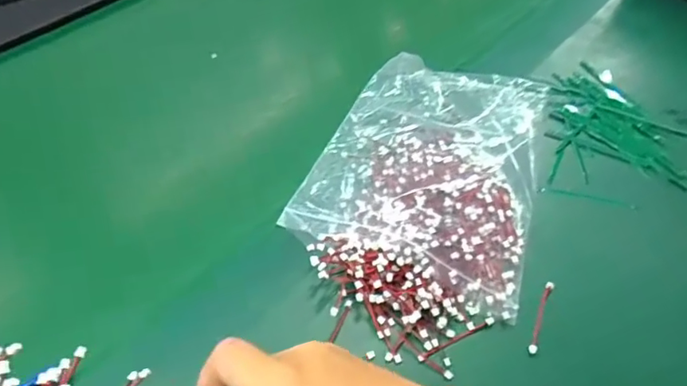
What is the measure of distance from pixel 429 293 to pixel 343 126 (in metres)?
0.18

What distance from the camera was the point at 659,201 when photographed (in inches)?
17.32

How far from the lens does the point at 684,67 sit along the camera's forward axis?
1.829 feet

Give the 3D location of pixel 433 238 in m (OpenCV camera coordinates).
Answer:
(0.061, 0.031, 0.373)

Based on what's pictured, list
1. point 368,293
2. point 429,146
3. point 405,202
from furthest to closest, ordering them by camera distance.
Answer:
point 429,146 > point 405,202 > point 368,293

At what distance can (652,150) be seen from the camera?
0.47 m

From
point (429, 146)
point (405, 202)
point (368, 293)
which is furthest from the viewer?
point (429, 146)

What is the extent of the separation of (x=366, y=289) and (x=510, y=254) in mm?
110

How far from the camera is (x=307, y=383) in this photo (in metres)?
0.24

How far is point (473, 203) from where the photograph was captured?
405 millimetres

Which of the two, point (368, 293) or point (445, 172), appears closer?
point (368, 293)

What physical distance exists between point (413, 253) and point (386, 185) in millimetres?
78

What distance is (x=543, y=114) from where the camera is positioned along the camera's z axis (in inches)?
19.44

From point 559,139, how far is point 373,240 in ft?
0.69

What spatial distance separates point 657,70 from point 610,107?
0.13 m

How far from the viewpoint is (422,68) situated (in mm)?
519

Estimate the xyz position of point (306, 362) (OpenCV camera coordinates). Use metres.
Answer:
(-0.017, 0.079, 0.255)

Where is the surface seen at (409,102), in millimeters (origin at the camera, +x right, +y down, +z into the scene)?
(59, -81, 490)

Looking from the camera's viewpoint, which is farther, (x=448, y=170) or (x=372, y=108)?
(x=372, y=108)

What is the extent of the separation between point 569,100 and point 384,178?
0.21 metres

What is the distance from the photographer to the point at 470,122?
0.47 meters

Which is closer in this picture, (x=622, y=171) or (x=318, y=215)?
(x=318, y=215)

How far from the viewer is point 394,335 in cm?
35.5
